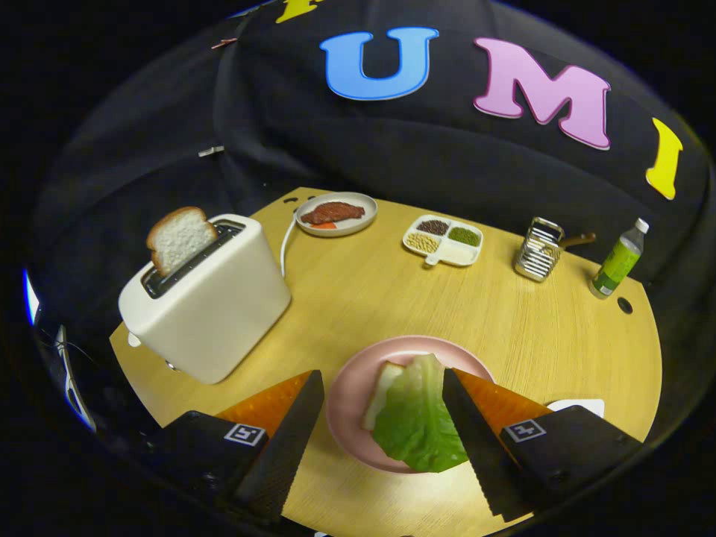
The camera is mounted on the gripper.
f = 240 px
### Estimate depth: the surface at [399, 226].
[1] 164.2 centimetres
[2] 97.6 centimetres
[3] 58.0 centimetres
[3] 58.0 centimetres

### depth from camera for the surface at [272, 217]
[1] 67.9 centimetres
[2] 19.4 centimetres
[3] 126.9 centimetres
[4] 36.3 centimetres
[1] 67.9 centimetres

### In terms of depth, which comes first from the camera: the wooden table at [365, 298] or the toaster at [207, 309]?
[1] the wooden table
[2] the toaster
[2] the toaster

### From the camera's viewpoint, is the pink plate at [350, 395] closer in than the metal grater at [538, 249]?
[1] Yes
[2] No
[1] Yes

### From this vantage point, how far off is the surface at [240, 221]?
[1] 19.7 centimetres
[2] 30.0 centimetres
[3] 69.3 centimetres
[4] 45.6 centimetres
[2] 30.0 centimetres

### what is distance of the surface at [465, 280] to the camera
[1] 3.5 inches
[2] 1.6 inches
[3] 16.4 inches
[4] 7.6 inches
[3] 16.4 inches

